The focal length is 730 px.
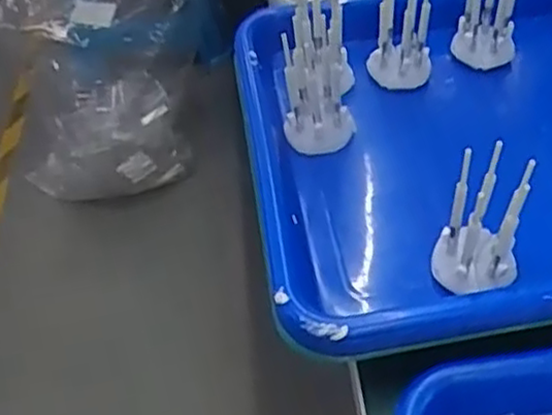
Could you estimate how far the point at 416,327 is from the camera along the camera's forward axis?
318mm

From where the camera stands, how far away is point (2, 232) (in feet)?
4.974

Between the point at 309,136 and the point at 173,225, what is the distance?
1.027m

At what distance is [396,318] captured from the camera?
0.316m

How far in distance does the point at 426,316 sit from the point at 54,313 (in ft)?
4.100

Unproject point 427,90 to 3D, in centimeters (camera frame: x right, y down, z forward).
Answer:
(9.6, -7.4, 45.2)

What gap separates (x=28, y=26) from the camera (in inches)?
51.79

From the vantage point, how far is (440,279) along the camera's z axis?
347 mm

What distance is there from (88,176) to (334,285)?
110.5 cm

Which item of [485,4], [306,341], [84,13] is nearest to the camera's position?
[306,341]

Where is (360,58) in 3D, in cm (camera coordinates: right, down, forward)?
(5.3, -9.4, 45.4)

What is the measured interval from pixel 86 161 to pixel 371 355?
3.687 ft

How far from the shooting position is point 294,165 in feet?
1.318

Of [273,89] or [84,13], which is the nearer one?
[273,89]

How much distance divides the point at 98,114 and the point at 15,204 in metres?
0.263

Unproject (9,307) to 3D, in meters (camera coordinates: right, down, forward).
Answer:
(-0.517, 0.192, 1.477)

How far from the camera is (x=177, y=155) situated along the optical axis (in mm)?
1450

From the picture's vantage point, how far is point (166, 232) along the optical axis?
1.401m

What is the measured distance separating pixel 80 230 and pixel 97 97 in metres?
0.259

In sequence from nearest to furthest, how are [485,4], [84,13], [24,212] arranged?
[485,4] → [84,13] → [24,212]

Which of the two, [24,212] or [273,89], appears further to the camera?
[24,212]

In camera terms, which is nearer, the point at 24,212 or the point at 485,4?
the point at 485,4

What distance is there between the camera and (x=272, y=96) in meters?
0.443
